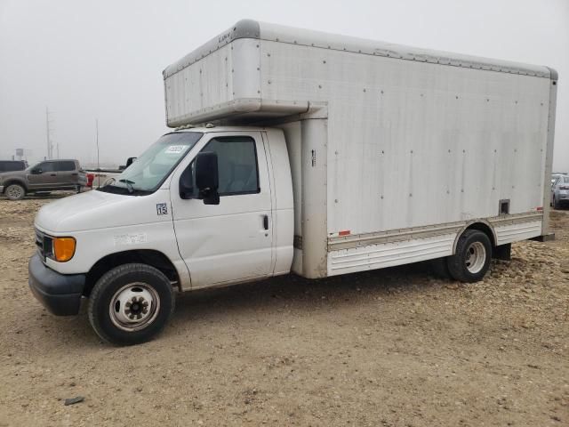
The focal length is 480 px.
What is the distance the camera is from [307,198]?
18.6 ft

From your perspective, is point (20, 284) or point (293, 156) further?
point (20, 284)

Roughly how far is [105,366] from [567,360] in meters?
4.36

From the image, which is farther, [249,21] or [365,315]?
[365,315]

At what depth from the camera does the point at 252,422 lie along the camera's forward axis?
11.5 feet

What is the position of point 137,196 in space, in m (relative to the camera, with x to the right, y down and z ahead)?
(-1.50, -0.18, 4.92)

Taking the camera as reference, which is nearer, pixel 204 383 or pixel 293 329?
pixel 204 383

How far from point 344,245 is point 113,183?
111 inches

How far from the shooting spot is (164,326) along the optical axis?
16.6ft

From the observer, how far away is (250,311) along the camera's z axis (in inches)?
236

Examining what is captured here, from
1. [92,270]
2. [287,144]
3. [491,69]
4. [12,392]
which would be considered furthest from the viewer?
[491,69]

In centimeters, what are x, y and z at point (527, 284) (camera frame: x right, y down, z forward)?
(365, 106, 723)

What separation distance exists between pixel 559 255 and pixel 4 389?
9.35 meters

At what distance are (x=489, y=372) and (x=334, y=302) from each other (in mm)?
2424

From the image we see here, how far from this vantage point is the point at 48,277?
15.3 ft

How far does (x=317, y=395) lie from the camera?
389 centimetres

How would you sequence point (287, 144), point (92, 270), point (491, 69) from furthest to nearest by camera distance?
1. point (491, 69)
2. point (287, 144)
3. point (92, 270)

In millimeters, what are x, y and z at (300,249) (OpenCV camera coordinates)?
(186, 431, 5766)

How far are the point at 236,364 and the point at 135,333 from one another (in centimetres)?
114

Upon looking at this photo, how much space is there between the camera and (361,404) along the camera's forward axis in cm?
375

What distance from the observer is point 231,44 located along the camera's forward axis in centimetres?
509

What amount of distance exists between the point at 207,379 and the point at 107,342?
1.34 m

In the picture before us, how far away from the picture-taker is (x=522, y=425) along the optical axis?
346 centimetres
